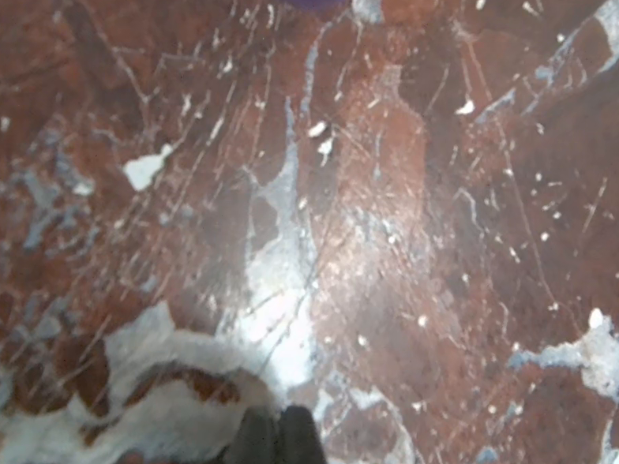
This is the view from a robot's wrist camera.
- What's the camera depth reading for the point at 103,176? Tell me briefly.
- Somewhere near 83 mm.
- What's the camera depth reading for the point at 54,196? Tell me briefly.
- Somewhere near 81 mm.
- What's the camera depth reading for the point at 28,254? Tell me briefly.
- Somewhere near 81 mm.
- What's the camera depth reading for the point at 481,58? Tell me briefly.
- Somewhere near 112 mm.
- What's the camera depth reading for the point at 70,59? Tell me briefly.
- Somewhere near 77 mm.
